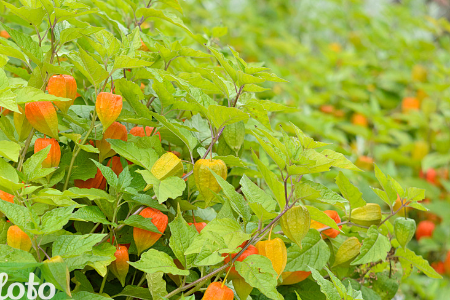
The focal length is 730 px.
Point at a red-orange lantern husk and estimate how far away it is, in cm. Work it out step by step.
Position in the image: (145, 234)
Edge pixels: (138, 251), (160, 211)
Span in pixels = √((160 − 138)² + (251 − 211)²) = 46 px
True span ≈ 4.8 cm
Distance = focal length × true span ÷ span in pixels = 730 × 4.8 ÷ 46 = 76.2 cm
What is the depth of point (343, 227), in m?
0.943
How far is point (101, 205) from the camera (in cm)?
78.0
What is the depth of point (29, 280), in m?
0.697
